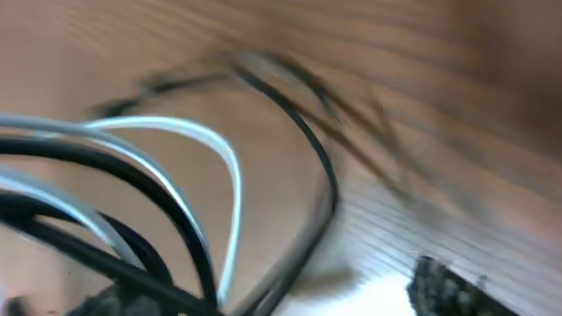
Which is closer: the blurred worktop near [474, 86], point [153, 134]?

the blurred worktop near [474, 86]

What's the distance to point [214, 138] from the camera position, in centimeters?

25.3 cm

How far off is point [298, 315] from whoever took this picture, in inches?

7.9 in

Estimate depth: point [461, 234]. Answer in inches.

6.0 in

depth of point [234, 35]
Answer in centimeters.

24.4 cm

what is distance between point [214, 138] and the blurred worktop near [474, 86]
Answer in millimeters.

166 mm

